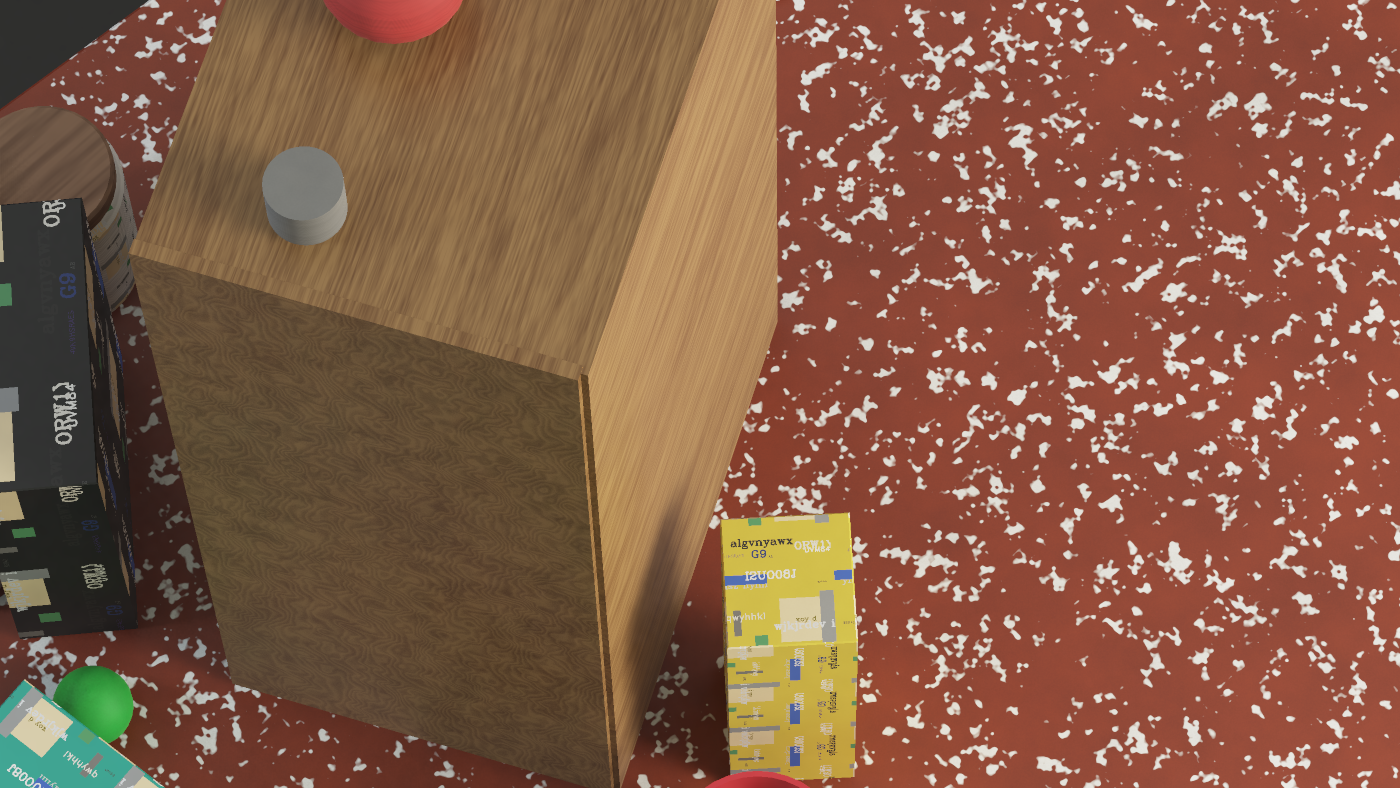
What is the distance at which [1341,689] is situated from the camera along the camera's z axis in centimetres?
327.2

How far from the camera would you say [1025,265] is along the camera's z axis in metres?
3.37

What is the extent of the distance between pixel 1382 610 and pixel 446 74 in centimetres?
73.4

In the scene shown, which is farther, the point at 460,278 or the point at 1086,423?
the point at 1086,423

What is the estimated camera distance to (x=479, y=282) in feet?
9.05

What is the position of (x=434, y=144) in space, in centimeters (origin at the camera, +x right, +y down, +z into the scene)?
(-12.0, -11.3, 278.7)

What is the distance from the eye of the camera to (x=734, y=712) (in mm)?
3154

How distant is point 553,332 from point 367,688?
1.691 feet

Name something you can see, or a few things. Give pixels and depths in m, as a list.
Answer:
- cylinder (304,195): 2.748 m
- ball (97,700): 3.235 m

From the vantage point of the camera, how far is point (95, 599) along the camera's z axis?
325.0cm

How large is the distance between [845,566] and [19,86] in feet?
4.20

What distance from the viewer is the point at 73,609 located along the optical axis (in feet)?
10.70

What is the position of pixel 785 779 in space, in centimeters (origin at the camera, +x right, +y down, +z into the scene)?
(4.4, 19.7, 315.0)

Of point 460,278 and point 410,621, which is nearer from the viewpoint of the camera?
point 460,278

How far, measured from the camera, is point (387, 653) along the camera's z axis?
315.9 centimetres

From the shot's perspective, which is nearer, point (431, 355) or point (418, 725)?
point (431, 355)

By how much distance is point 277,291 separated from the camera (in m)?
2.76

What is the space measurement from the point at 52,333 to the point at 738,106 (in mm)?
400
